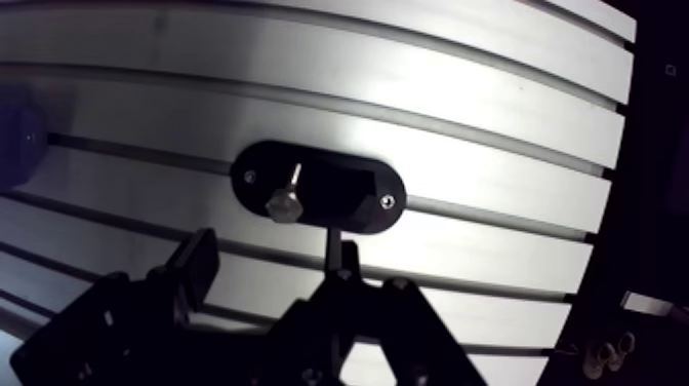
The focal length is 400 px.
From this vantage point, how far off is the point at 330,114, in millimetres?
228 millimetres from the camera.
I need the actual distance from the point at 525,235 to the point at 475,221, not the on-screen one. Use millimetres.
The distance is about 40 millimetres.
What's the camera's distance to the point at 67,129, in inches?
I'd estimate 8.8 inches.
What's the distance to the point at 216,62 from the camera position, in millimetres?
Depth: 219 millimetres.
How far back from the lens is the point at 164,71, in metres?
Around 0.220 metres.
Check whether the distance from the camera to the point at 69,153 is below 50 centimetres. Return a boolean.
true
